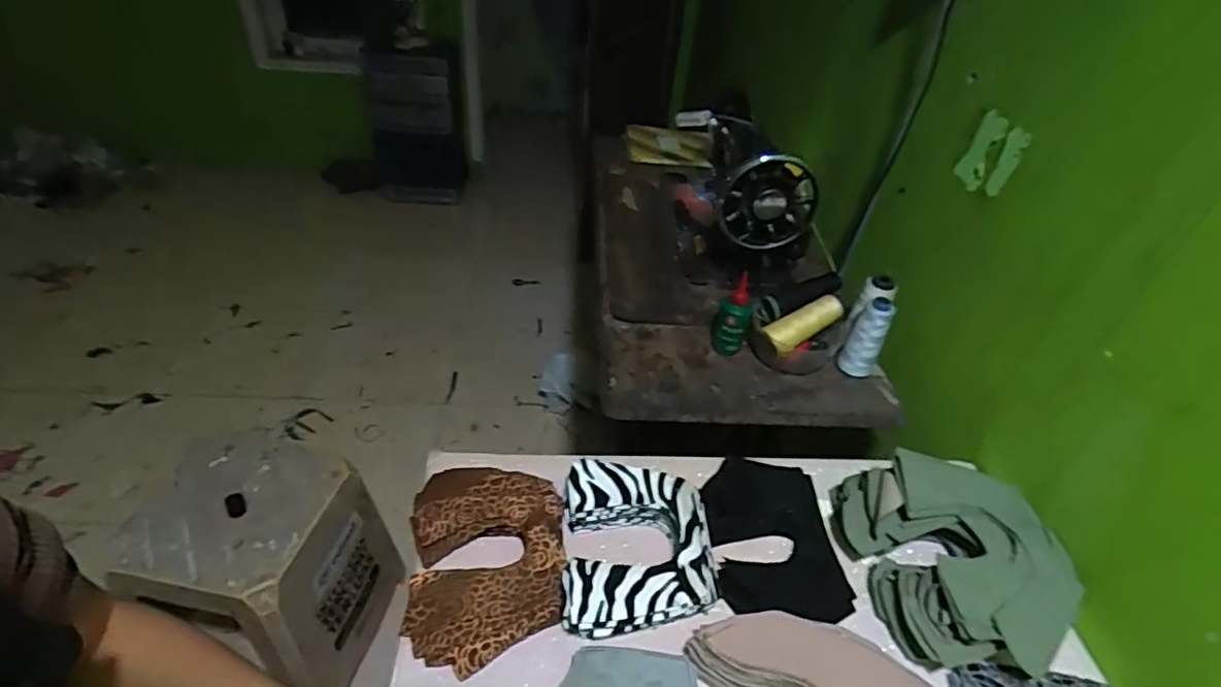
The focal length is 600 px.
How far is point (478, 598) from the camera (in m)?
0.533
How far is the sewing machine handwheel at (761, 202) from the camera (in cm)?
81.5
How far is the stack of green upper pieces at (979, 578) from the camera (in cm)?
55.3
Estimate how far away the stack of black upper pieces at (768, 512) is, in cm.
59.4
